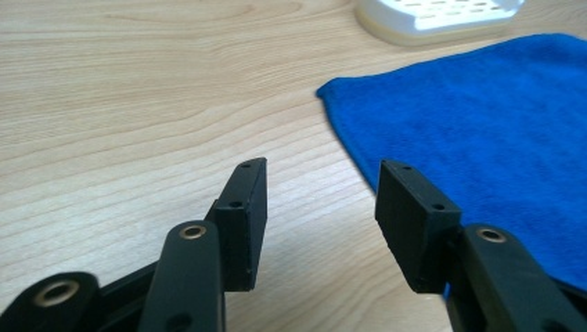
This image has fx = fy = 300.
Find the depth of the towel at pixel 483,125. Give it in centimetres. approx. 19.6 cm
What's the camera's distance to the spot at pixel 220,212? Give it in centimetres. approx. 7.2 cm
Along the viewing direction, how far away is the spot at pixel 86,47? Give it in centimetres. approx. 17.4 cm
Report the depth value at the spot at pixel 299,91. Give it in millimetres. approx. 186 mm
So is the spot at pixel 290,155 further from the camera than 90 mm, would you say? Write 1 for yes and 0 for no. 1
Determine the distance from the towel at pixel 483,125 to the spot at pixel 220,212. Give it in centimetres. approx. 19.2 cm
